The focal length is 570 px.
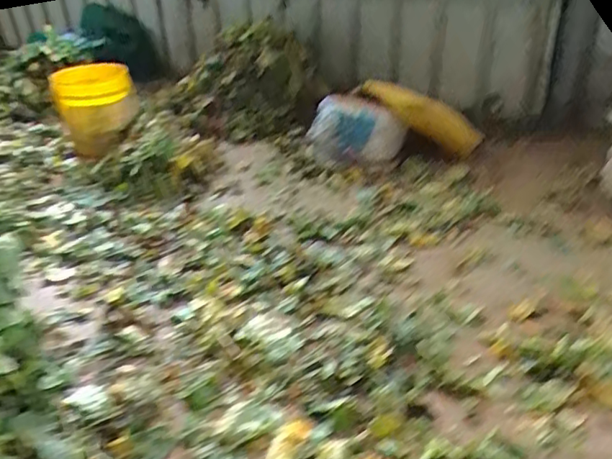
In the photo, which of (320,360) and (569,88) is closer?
(320,360)

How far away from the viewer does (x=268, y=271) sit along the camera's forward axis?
1.30 m

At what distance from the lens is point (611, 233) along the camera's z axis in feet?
4.65

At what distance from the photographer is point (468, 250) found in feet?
4.47

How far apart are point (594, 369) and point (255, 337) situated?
62.2cm

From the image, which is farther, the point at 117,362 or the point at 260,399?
the point at 117,362

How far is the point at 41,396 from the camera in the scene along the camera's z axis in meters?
1.00

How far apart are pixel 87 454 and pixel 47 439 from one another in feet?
0.22

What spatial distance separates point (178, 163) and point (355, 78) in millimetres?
803

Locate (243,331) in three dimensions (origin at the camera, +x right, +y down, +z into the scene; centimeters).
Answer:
(-12.5, 20.4, 113.8)

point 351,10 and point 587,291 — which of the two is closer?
point 587,291

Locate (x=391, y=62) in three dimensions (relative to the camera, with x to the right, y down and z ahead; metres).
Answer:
(0.315, -0.616, 2.102)

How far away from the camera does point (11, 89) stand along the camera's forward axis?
2.07 m

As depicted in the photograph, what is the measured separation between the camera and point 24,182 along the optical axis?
5.878 ft

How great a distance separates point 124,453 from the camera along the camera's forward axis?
0.91m

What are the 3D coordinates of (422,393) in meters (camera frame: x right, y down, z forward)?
(0.200, 0.283, 0.980)

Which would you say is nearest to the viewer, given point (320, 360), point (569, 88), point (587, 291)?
point (320, 360)

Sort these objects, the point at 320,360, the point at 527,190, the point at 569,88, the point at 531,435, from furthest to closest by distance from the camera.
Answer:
the point at 569,88
the point at 527,190
the point at 320,360
the point at 531,435

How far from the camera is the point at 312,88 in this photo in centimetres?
207.0

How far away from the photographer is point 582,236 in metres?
1.41

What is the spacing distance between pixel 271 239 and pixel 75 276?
0.47 metres

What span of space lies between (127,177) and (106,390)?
763mm

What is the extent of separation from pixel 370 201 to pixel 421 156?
0.819ft
